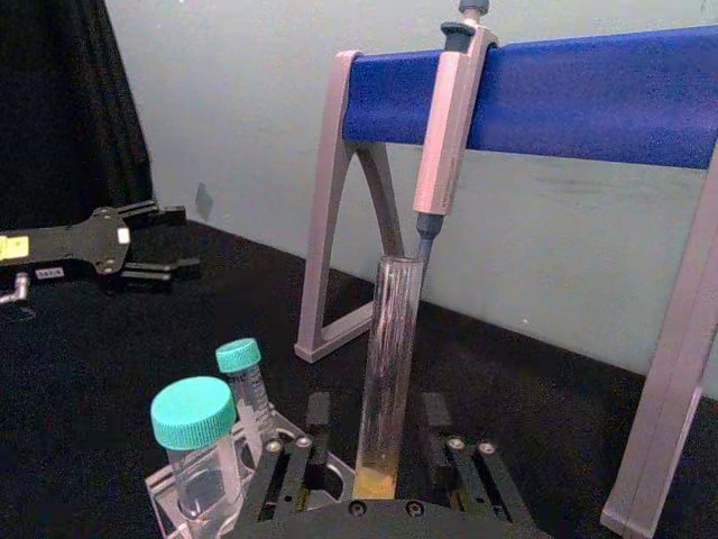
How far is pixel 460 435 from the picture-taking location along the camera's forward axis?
33.1 centimetres

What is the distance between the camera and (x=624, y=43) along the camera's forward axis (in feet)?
0.77

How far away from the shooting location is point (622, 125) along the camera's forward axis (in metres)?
0.24

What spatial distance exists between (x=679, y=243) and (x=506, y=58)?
0.21 m

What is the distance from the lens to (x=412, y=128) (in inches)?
12.96

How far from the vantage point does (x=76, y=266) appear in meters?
0.34

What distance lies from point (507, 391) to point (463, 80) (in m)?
0.25

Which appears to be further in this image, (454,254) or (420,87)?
(454,254)

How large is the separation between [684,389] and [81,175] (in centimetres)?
101.2

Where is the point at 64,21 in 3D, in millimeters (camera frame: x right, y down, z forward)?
(-531, -452, 798)

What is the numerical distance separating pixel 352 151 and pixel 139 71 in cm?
65.7

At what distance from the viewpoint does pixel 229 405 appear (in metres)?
0.19

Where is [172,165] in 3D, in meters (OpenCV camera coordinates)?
(-0.363, -0.206, 0.868)

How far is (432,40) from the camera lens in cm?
42.8

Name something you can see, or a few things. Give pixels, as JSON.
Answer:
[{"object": "clear test tube", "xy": [392, 359]}]

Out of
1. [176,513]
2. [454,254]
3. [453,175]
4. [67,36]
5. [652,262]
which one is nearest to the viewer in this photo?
[176,513]

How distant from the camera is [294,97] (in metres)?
0.58

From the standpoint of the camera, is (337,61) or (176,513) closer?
(176,513)
